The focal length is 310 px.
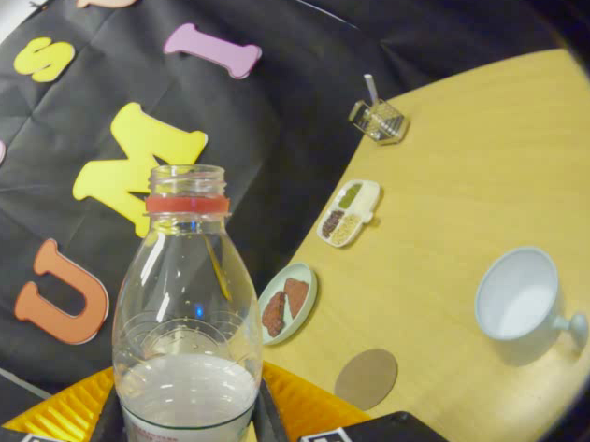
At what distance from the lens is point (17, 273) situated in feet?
2.00

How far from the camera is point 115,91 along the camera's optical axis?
0.70 meters

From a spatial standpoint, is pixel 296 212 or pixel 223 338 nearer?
pixel 223 338

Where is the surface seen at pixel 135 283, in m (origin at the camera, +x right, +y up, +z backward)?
(-0.051, -0.024, -0.088)

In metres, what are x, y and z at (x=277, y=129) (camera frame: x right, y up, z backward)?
(-0.034, 0.285, -0.809)

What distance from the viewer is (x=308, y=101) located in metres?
0.84

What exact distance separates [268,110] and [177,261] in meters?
0.80

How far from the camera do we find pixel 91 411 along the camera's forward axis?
69 mm

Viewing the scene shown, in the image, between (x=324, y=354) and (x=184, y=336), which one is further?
(x=324, y=354)

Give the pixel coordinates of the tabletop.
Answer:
[474, 177]

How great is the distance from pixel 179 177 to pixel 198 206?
12 mm

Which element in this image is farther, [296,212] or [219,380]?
[296,212]

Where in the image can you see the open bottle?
[187,345]

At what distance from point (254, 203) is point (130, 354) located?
72.0 cm

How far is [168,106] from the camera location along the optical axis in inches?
28.95

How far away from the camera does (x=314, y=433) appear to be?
3.01 inches

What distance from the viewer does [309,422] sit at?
0.08 m

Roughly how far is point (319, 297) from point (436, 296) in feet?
0.84

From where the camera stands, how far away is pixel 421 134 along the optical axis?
24.26 inches
